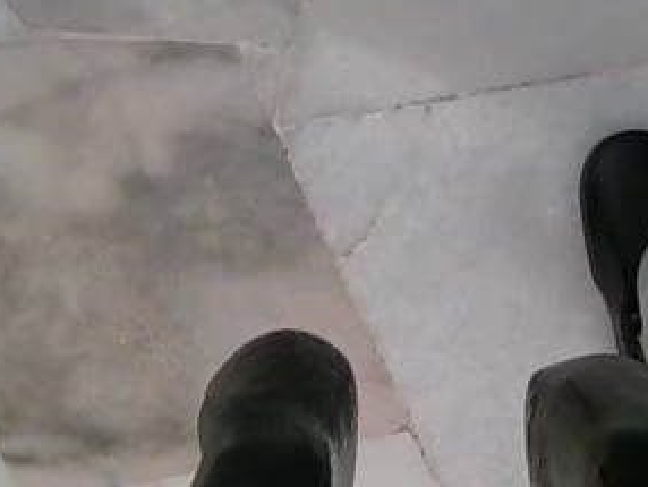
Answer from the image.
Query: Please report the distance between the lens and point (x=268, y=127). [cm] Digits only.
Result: 64.0
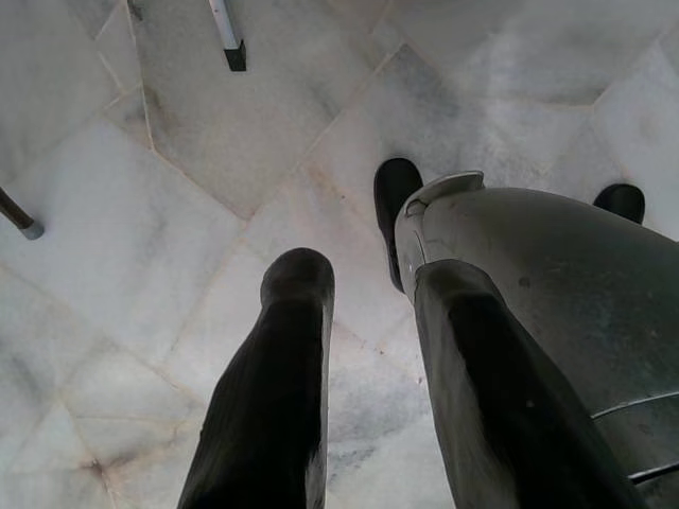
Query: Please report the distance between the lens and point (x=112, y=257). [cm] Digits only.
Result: 63.1
